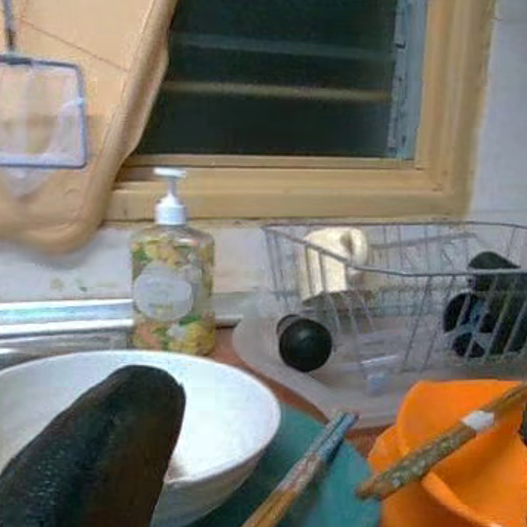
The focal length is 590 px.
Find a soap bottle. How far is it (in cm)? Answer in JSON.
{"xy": [172, 255], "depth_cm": 56.6}
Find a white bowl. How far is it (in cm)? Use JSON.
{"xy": [0, 412], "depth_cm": 32.3}
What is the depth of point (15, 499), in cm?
6.3
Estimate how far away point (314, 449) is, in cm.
35.0
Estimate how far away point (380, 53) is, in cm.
78.5
